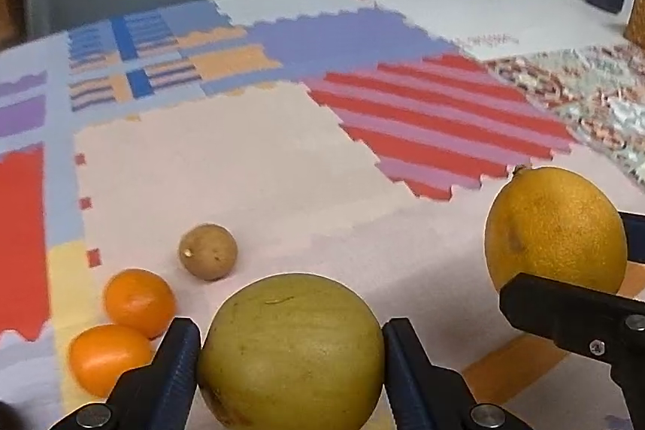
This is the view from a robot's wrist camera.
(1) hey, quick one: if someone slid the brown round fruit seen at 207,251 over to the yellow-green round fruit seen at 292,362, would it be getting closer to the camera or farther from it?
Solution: closer
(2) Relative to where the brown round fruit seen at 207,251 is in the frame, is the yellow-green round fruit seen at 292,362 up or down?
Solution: down
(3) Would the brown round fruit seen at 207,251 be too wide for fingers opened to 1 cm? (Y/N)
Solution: Y
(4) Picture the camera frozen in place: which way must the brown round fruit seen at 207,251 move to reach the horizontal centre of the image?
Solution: right
